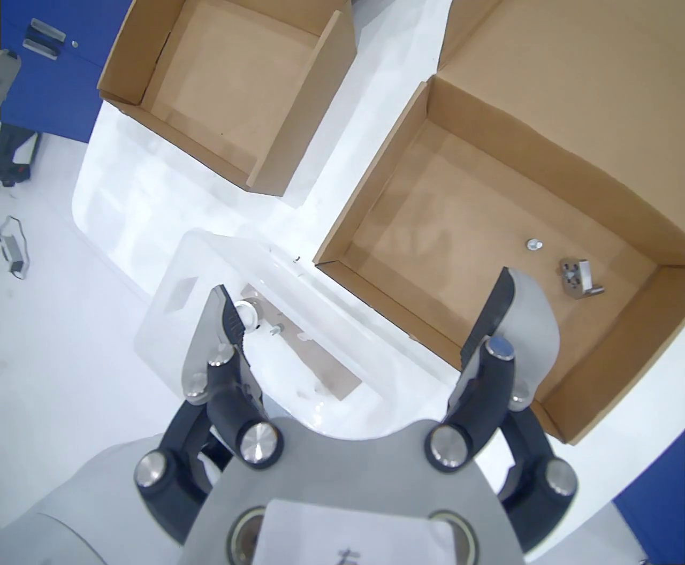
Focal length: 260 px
**The metal bracket at column 578, row 277 is how far from the camera? A rough figure will do.**
0.26 m

**The cardboard box at column 454, row 204 is how far from the camera? A rough figure will do.**
0.30 m

**Point column 199, row 206 is how far from the camera? A rough figure will do.**
0.38 m

**Point column 418, row 290 is how far from the camera? A rough figure will do.**
0.32 m

